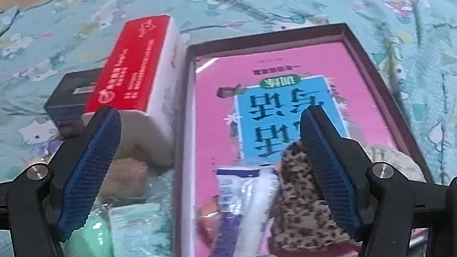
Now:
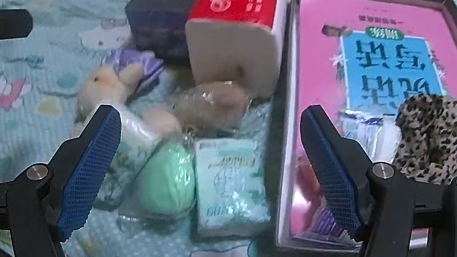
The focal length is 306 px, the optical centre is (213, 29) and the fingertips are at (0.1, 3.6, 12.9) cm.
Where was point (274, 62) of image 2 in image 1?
[161, 136]
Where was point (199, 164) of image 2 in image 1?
[113, 227]
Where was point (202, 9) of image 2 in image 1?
[93, 102]
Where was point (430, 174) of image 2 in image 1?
[315, 212]
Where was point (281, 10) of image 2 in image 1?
[163, 88]
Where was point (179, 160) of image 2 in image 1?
[96, 226]
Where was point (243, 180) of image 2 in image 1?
[146, 237]
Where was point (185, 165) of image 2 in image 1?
[101, 229]
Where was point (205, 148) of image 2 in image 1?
[115, 214]
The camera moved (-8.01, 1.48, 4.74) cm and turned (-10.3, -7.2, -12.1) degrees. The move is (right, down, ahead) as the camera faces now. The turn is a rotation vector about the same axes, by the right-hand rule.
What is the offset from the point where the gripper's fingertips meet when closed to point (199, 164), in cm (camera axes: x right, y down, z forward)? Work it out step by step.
Same point in image 1: (113, 227)
Lens distortion: too large to triangulate
Depth by eye ≈ 20.9 cm
Right of the camera ≈ -1.0 cm
Down from the camera ≈ 9.9 cm
Offset = (right, down, depth) - fingertips = (-1.0, 9.9, 20.9) - (0.1, 3.6, 12.9) = (-1.1, 6.3, 8.0) cm
Between the fingers? no
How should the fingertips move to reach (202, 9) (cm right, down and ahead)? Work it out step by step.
Same point in image 1: (93, 102)
Lens distortion: too large to triangulate
Depth by eye ≈ 25.0 cm
Right of the camera = (x - centre x) × depth / focal length = (202 - 213) × 25.0 / 306 = -0.9 cm
Down from the camera = (y - centre y) × depth / focal length = (9 - 29) × 25.0 / 306 = -1.6 cm
Offset = (right, down, depth) - fingertips = (-0.9, -1.6, 25.0) - (0.1, 3.6, 12.9) = (-1.0, -5.2, 12.1) cm
Between the fingers? no
